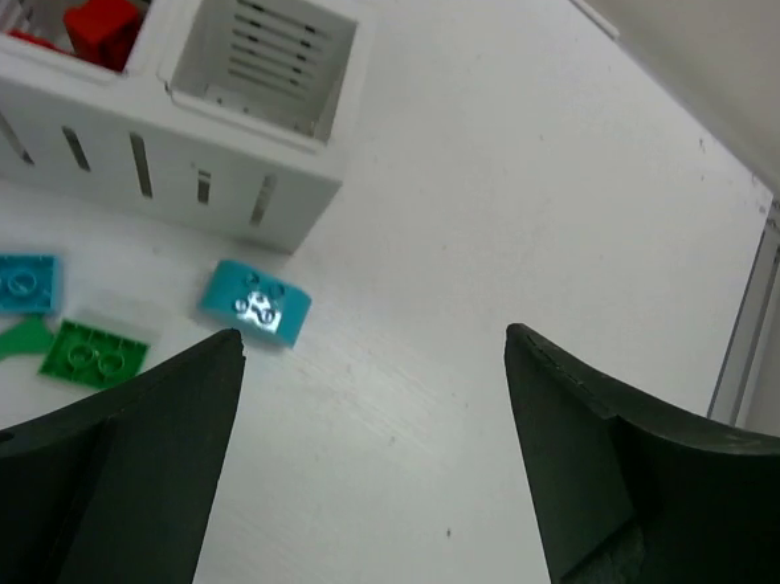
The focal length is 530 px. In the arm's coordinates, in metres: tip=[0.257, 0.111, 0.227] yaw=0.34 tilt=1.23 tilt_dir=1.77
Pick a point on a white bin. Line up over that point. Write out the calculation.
White bin: pixel (220, 133)
Spot straight below the gripper: (268, 399)
Offset right in the picture ≈ -0.047 m
Offset up in the picture ≈ 0.101 m
Picture right, in the arm's axes = (cos(yaw), sin(yaw)) = (cos(0.34), sin(0.34)) = (0.943, 0.333)
Picture up, in the arm's axes = (-sin(yaw), cos(yaw)) = (-0.333, 0.943)
Move = offset right · picture right + offset up · picture up = -0.047 · (0.943, 0.333) + 0.101 · (-0.333, 0.943) = (-0.078, 0.080) m
New position = tip + move = (0.257, 0.111) + (-0.078, 0.080) = (0.179, 0.191) m
Length of the move = √((-0.078)² + 0.080²) = 0.112 m
Lined up before moving (within 0.02 m)? 0.112 ≥ 0.02, so no
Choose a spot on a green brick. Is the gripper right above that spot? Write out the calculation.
Green brick: pixel (93, 358)
Spot straight below the gripper: (268, 399)
Offset right in the picture ≈ -0.100 m
Offset up in the picture ≈ 0.017 m
Picture right, in the arm's axes = (cos(yaw), sin(yaw)) = (cos(0.34), sin(0.34)) = (0.943, 0.333)
Picture up, in the arm's axes = (-sin(yaw), cos(yaw)) = (-0.333, 0.943)
Move = offset right · picture right + offset up · picture up = -0.100 · (0.943, 0.333) + 0.017 · (-0.333, 0.943) = (-0.100, -0.017) m
New position = tip + move = (0.257, 0.111) + (-0.100, -0.017) = (0.157, 0.094) m
Length of the move = √((-0.100)² + (-0.017)²) = 0.101 m
Lined up (within 0.02 m)? 0.101 ≥ 0.02, so no
